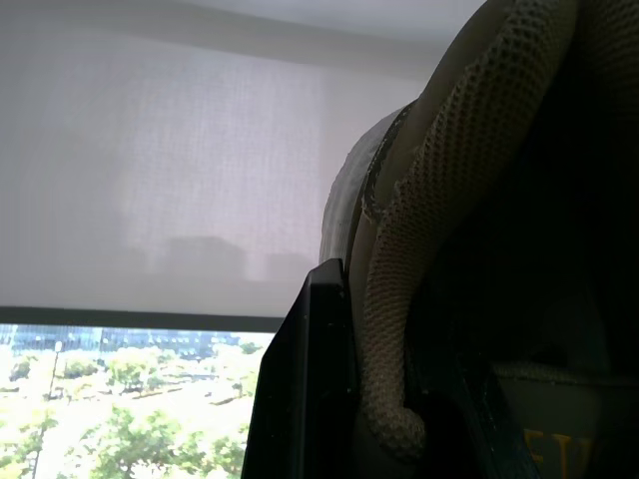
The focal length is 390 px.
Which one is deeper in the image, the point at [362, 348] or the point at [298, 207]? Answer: point at [298, 207]
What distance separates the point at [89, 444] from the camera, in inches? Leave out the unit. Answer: 29
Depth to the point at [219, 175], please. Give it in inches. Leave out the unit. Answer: 33
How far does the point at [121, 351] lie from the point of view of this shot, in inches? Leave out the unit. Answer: 30
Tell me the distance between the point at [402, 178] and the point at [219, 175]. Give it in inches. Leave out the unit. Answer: 33
